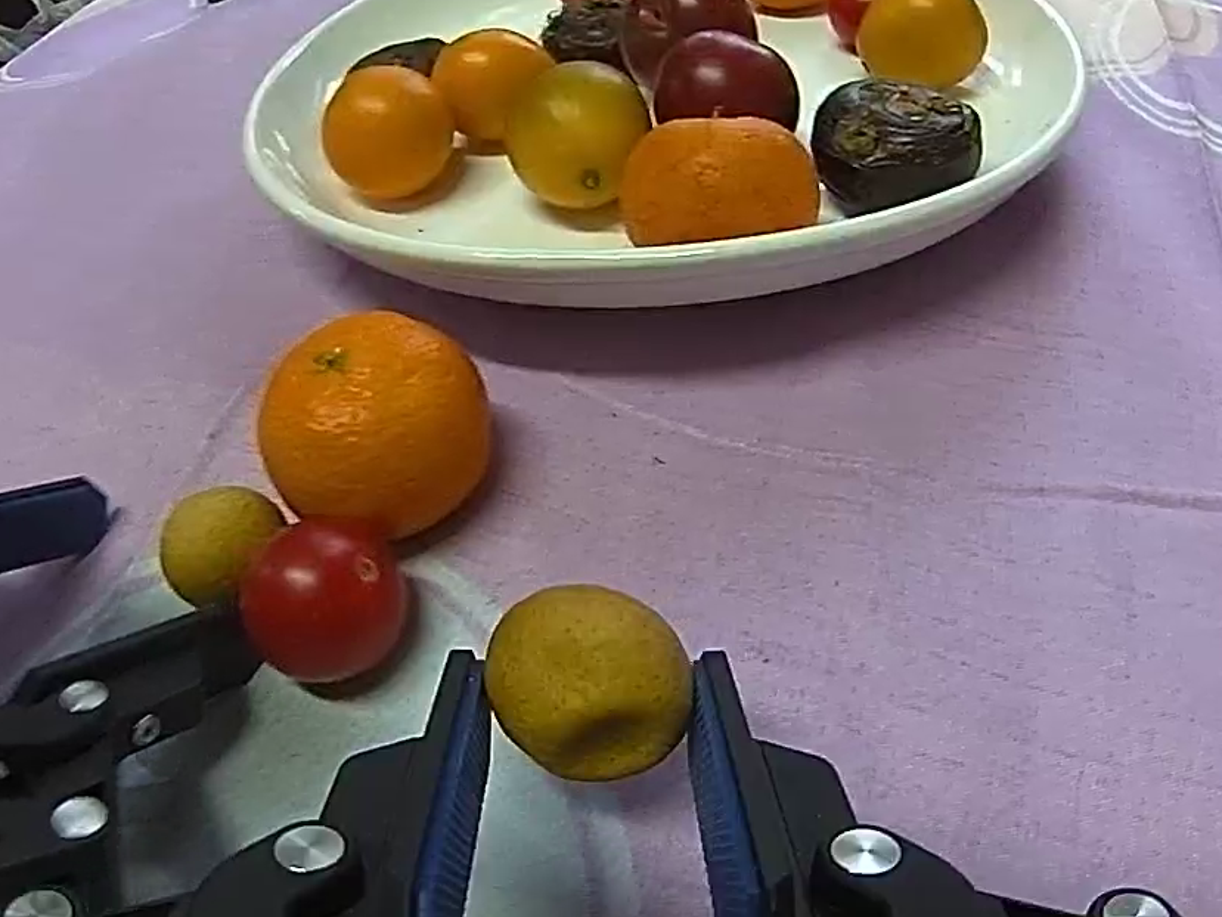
Moving the orange fruit located at 375,426 away from the photo's centre by pulling: which side is the puller on, right or left?
Left
Where should a robot be, right or left of the orange fruit located at 375,426, to pull it away from the side edge of the picture it's nearest?
Right
